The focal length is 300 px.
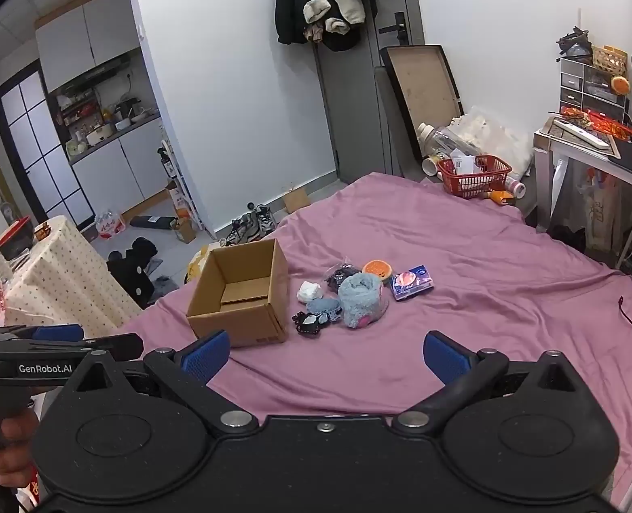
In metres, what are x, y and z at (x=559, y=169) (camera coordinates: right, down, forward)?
(0.783, -0.286, 0.704)

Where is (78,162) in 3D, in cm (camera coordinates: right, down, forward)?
(-187.1, -73.5, 173.1)

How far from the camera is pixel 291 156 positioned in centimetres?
166.5

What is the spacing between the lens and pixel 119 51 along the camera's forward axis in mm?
1596

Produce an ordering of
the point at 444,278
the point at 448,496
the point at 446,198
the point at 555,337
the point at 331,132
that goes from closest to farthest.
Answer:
the point at 448,496, the point at 555,337, the point at 444,278, the point at 446,198, the point at 331,132

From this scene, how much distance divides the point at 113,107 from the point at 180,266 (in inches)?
68.78

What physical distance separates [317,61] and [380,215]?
1.264 meters

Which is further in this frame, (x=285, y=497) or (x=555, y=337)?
(x=555, y=337)

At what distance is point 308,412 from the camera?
0.367 metres

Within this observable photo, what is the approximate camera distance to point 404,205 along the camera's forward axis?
2.331 ft

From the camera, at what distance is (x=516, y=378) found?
0.230 feet

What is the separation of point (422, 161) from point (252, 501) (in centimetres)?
99.9

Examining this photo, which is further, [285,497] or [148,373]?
[148,373]

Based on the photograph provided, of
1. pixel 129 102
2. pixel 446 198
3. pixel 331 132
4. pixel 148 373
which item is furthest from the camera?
pixel 129 102

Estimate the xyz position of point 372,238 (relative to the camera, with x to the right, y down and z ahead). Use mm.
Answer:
(122, -40, 647)

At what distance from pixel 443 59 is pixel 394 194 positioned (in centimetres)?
66.1

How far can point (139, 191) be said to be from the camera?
7.134ft

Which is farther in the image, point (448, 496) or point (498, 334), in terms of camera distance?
point (498, 334)

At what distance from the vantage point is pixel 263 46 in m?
1.248

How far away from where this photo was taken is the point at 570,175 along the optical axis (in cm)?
71.0

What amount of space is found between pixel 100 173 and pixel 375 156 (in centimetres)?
208.2

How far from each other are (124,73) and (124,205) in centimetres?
124.2

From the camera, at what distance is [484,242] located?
0.547 metres
